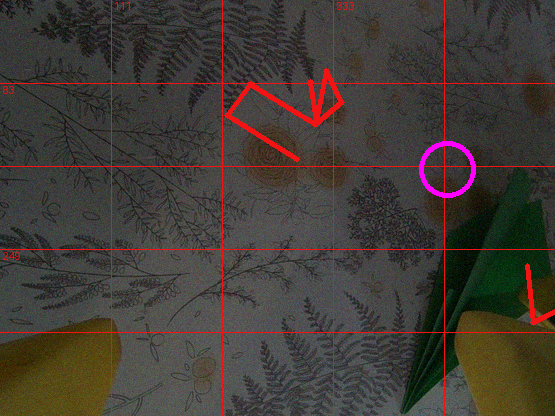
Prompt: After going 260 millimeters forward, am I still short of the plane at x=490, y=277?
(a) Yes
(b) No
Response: b

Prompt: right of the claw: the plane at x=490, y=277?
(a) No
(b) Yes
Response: b

